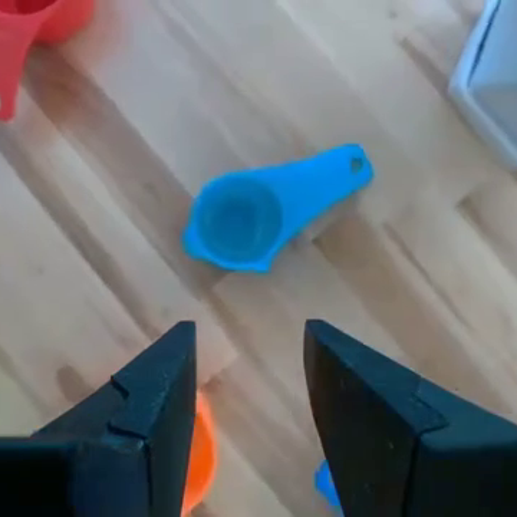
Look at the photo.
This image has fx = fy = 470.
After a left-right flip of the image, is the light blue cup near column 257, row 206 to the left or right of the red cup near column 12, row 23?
Left

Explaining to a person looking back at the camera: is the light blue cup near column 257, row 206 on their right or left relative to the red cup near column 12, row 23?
Left

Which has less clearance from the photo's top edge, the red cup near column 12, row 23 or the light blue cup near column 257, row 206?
The red cup

